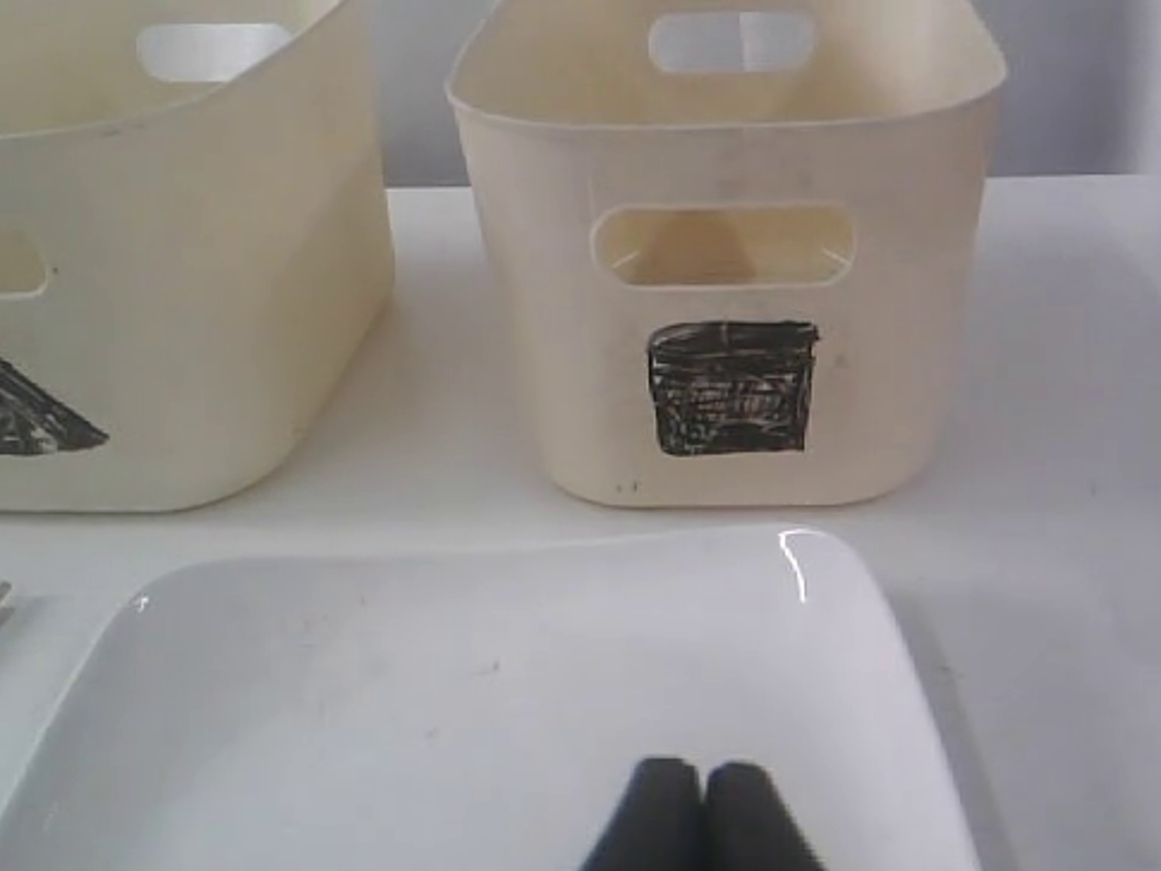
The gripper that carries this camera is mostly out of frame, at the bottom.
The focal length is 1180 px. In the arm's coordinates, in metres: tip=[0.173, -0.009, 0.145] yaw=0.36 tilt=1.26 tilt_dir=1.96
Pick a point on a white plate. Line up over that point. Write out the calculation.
White plate: at (321, 783)
Spot straight below the gripper: below the picture
Offset right in the picture ≈ -0.119 m
Offset up in the picture ≈ 0.149 m
Picture right, in the arm's axes = (cos(yaw), sin(yaw)) = (cos(0.36), sin(0.36)) = (0.936, 0.352)
Picture up, in the arm's axes = (-sin(yaw), cos(yaw)) = (-0.352, 0.936)
Move = offset right × picture right + offset up × picture up = -0.119 × (0.936, 0.352) + 0.149 × (-0.352, 0.936) = (-0.164, 0.098) m
Goal = tip + move = (0.173, -0.009) + (-0.164, 0.098) = (0.009, 0.089) m
Distance to move = √((-0.164)² + 0.098²) = 0.191 m
Already lined up (within 0.02 m)? 0.191 ≥ 0.02, so no
